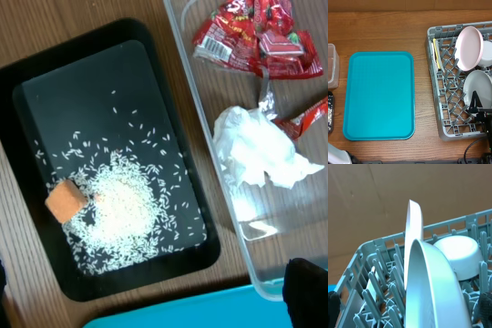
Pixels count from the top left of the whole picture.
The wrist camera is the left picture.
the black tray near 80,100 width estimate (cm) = 19.0
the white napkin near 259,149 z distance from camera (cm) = 27.4
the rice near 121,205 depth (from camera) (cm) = 35.0
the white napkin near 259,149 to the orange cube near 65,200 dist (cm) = 21.1
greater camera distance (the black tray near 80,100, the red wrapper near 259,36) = black tray
